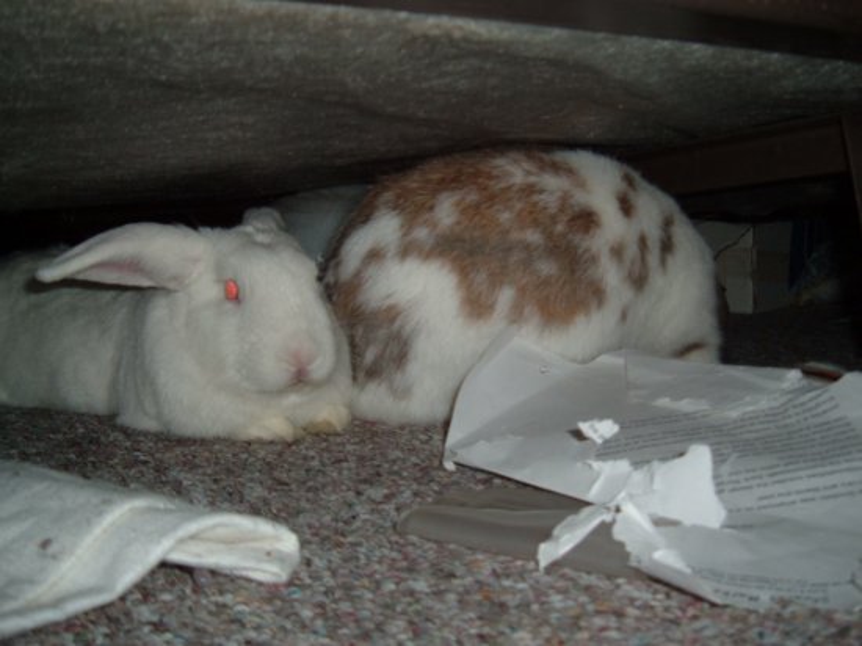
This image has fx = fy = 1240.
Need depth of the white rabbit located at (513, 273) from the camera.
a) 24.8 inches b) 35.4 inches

b

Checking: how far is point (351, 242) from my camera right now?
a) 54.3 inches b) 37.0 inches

b

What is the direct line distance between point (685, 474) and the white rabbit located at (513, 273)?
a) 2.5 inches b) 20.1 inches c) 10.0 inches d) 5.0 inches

c

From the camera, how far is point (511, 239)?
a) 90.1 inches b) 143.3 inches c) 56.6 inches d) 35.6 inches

d

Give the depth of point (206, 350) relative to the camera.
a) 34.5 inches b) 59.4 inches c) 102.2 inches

a

